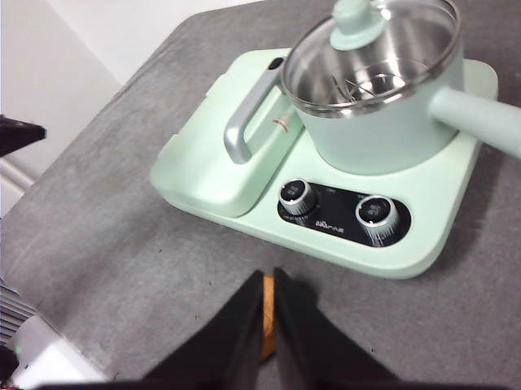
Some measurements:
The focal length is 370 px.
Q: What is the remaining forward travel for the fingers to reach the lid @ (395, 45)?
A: 24.9 cm
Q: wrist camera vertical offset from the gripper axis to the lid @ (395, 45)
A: 7.7 cm up
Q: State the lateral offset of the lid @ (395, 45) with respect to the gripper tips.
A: 11.3 cm to the right
